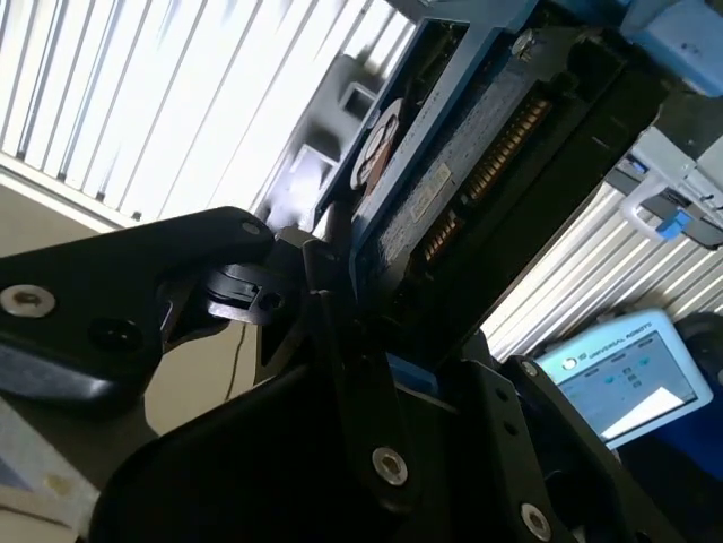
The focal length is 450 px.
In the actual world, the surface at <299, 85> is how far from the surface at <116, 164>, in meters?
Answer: 0.208 meters.
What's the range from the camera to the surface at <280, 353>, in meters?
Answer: 0.100 meters.
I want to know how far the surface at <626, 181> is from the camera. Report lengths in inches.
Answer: 16.9 inches.
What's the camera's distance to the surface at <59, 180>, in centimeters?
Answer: 46.5 centimeters.
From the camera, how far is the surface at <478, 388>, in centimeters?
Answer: 9.4 centimeters.
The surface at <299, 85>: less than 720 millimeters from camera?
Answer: Yep.
